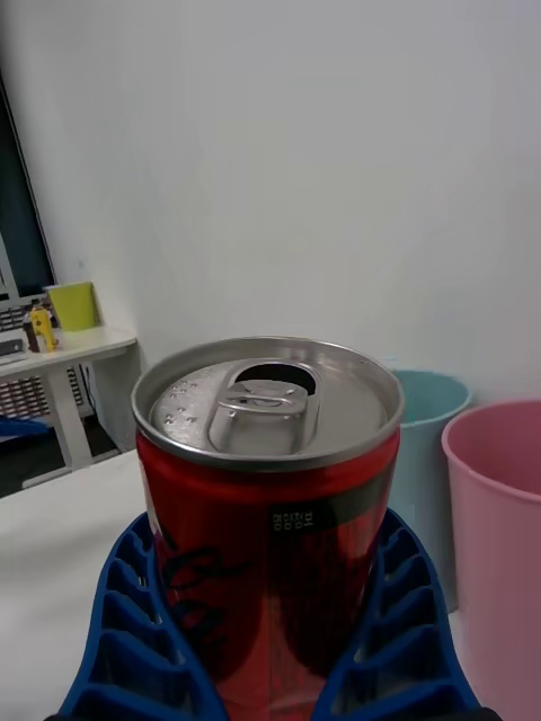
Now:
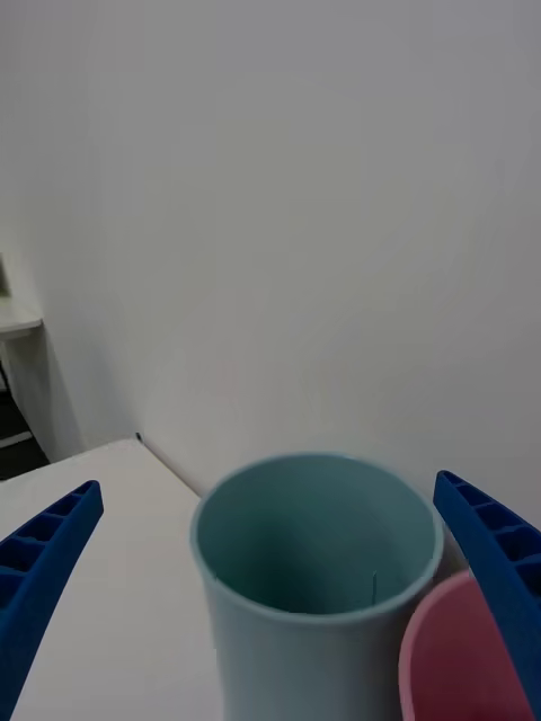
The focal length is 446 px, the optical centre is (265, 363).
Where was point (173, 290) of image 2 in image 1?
[263, 282]
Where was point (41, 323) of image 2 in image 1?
[135, 341]
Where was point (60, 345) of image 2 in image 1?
[154, 356]
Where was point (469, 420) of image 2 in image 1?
[486, 321]
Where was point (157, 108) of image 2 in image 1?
[247, 150]
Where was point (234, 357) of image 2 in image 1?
[316, 323]
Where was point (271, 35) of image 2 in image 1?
[333, 94]
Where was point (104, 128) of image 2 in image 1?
[202, 170]
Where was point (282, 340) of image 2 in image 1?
[353, 300]
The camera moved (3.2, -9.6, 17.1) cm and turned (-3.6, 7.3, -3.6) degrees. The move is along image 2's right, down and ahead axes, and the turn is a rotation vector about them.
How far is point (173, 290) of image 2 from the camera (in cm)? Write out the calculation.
In image 1: (263, 282)
Lens distortion: small
Corrected for the turn = (263, 282) rotated by (3.6, -7.3, 3.6) degrees = (212, 250)
Disparity in y = 250 - 290 = -40 px
Pixels from centre = 250 - 363 = -113 px
Depth = (focal length * move down - pixels from centre * move ahead) / disparity = (446 * (-9.6) - (-113) * 17.1) / (-40) = (-4281.6 - (-1932.3)) / (-40) = -2349.3 / (-40) = 58.7 cm
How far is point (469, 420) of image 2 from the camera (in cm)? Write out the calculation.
In image 1: (486, 321)
Lens distortion: small
Corrected for the turn = (486, 321) rotated by (3.6, -7.3, 3.6) degrees = (423, 307)
Disparity in y = 307 - 420 = -113 px
Pixels from centre = 307 - 363 = -56 px
Depth = (focal length * move down - pixels from centre * move ahead) / disparity = (446 * (-9.6) - (-56) * 17.1) / (-113) = (-4281.6 - (-957.6)) / (-113) = -3324 / (-113) = 29.4 cm
